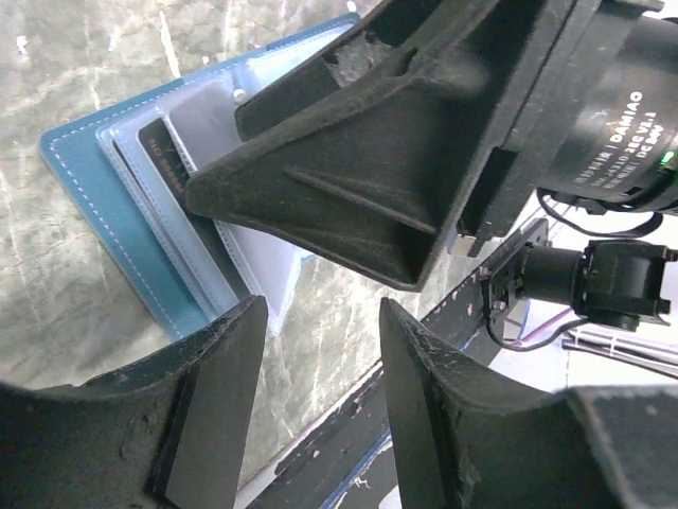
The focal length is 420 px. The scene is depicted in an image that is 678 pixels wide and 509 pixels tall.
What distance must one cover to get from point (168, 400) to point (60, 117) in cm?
11.1

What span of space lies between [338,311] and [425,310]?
4.32 inches

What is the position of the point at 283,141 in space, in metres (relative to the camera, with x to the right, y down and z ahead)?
(-0.015, -0.032, 0.115)

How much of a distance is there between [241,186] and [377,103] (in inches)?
1.95

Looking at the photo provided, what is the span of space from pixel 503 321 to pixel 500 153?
395 millimetres

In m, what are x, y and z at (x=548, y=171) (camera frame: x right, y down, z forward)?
(0.065, -0.026, 0.127)

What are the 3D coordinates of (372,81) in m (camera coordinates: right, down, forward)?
(0.008, -0.044, 0.102)

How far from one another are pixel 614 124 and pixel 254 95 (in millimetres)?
130

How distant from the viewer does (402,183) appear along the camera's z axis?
0.395ft

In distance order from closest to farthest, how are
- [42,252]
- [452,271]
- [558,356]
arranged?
[42,252] < [452,271] < [558,356]

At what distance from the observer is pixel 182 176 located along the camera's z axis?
156mm

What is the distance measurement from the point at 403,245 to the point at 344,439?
193 millimetres

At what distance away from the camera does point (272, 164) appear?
4.76 inches

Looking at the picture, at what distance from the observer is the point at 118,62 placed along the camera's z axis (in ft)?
0.475

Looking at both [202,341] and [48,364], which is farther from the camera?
[48,364]

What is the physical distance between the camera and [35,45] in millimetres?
127

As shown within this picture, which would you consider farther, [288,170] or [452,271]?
[452,271]

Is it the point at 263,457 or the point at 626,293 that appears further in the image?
the point at 626,293

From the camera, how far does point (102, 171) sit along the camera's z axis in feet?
0.467

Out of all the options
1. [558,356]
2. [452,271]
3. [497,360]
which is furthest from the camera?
[558,356]

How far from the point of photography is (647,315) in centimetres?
36.6

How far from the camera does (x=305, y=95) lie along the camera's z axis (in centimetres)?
16.6

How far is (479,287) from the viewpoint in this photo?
0.418 meters
